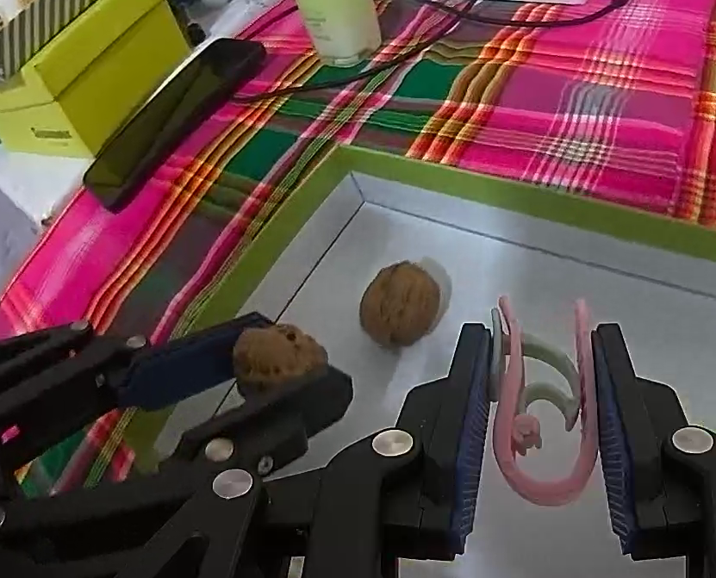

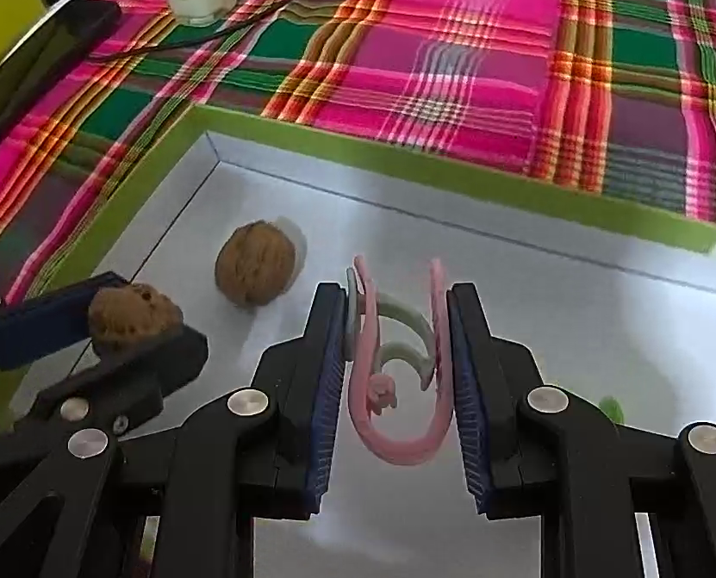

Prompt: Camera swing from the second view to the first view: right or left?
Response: left

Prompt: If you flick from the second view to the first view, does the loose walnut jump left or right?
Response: right

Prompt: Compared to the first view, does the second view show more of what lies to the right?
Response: yes

